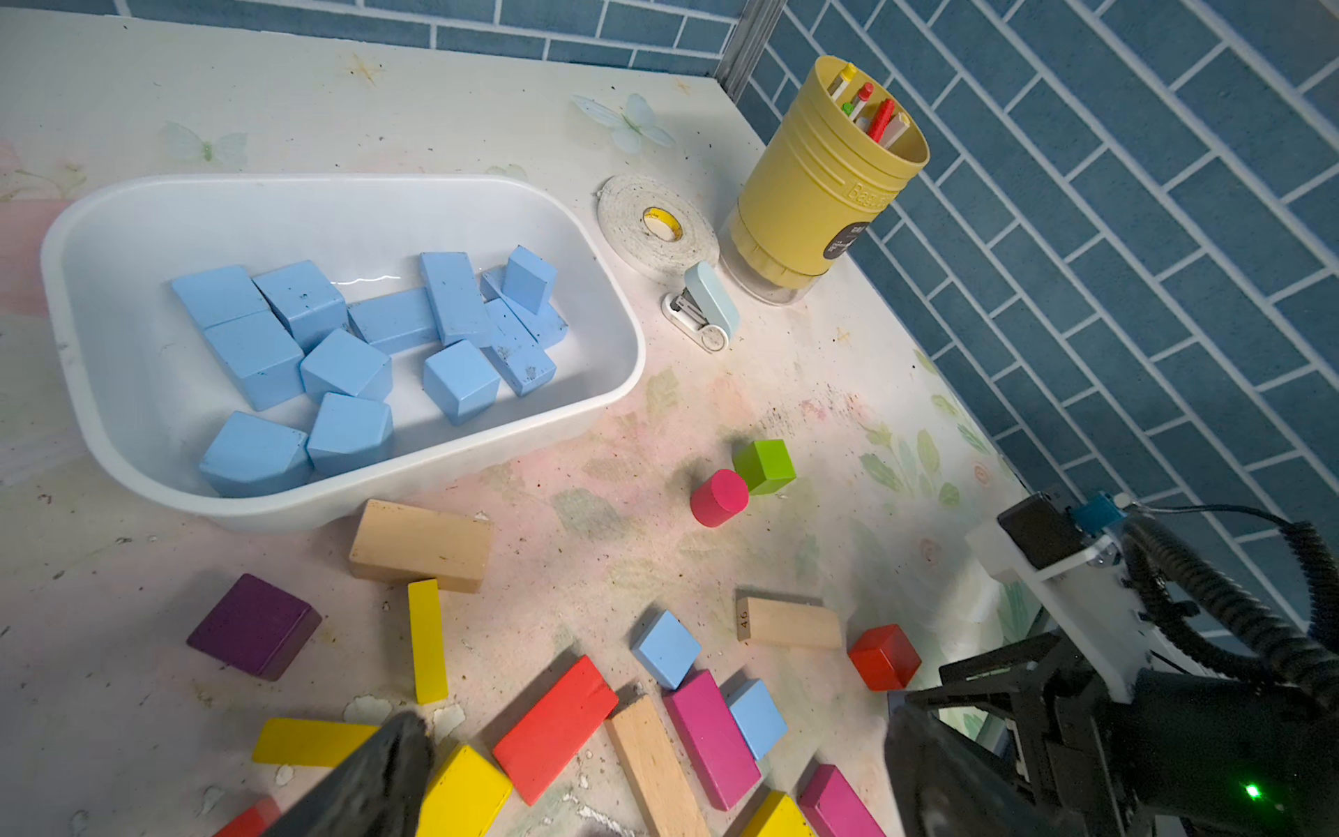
### which way does the white tray at (146, 231) need to move to get to the tape roll? left or right?
Right.

### Given that the sky-blue block at (667, 649) won't move, must the white tray at (146, 231) go left or right to reach it?
Right.

### Measured from the white tray at (146, 231), is the sky-blue block at (667, 649) up or down in the camera frame?
Down.

### In relation to the blue block at (258, 353), is the tape roll right or left in the image?
Right.

### Robot gripper fingers open to 0.01 meters: is the sky-blue block at (667, 649) too wide to fit between them? Write 1 for yes and 0 for no.
1

### Judging by depth from the camera, is the white tray at (146, 231) farther or closer than the tape roll?
Closer.

